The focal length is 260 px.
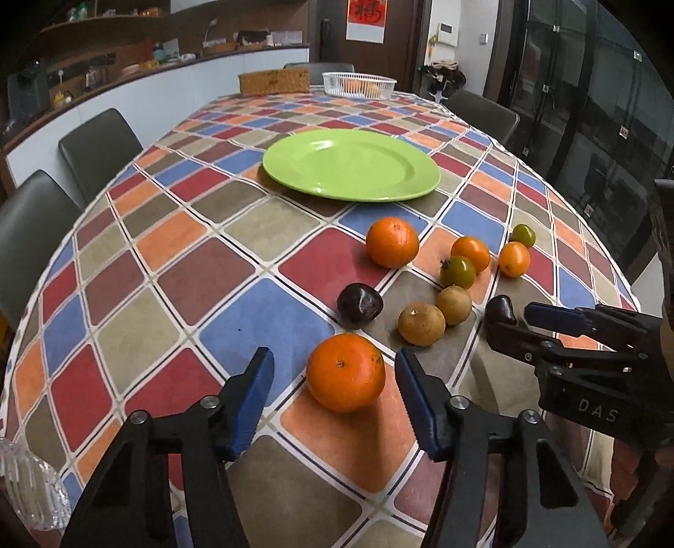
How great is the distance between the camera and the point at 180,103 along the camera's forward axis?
118.5 cm

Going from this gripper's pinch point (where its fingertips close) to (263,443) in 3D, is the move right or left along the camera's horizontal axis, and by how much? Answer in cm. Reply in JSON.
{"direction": "left", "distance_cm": 3.8}

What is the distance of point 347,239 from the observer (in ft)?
0.715

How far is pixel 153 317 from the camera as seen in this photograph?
159 mm

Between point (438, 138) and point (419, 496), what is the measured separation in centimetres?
57.5

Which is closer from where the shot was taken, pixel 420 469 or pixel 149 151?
pixel 420 469

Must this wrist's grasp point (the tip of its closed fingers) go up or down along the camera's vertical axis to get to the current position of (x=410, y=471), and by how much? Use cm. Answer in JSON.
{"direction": "down", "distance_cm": 6.4}

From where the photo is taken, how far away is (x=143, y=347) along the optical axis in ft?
0.470

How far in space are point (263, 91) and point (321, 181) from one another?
75.6 cm

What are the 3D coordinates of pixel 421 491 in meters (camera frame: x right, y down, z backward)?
(0.047, 0.109, -0.100)

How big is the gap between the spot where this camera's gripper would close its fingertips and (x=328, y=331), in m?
0.032

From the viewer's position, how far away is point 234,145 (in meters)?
0.364

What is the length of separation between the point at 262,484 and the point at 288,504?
17 millimetres

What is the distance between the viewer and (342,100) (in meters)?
0.637

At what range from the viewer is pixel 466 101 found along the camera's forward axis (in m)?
0.632

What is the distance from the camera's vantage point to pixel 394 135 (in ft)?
1.370

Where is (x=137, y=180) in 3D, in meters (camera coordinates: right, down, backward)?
(-0.323, -0.175, -0.308)

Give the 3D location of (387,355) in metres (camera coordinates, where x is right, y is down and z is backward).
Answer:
(0.033, 0.042, -0.152)

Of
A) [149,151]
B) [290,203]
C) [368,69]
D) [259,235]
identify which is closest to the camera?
[259,235]

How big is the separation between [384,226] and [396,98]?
0.877 m

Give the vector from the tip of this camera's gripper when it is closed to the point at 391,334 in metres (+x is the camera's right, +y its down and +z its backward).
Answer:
(0.037, -0.004, -0.032)

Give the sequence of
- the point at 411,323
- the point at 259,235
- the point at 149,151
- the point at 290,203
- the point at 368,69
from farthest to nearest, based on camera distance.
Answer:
the point at 368,69, the point at 149,151, the point at 290,203, the point at 259,235, the point at 411,323

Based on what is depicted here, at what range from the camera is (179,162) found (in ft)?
1.100

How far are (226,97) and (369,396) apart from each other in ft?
3.688

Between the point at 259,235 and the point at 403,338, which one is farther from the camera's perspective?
the point at 259,235

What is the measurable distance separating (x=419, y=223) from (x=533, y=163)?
1.685 m
